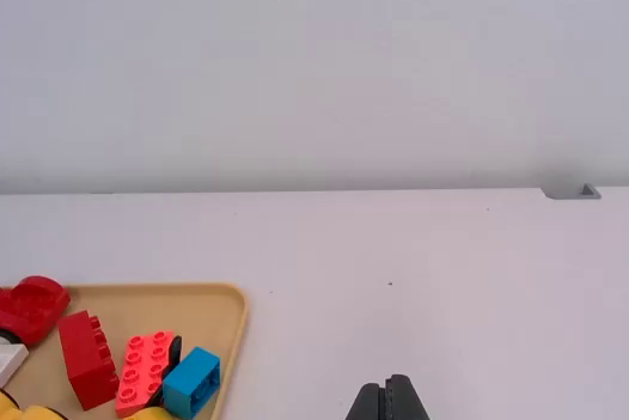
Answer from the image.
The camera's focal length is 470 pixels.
In this shot, which object is farther from the gripper's fingertips, the dark red block located at <90, 365> or the blue block located at <190, 383>?
Answer:
the dark red block
To get to the dark red block located at <90, 365> in this view, which way must the tan tray located at <207, 314> slide, left or right?
Answer:
left
Which direction on screen, down or up, brings the blue block located at <190, 383> to the tan tray located at <207, 314>?
Answer:
up
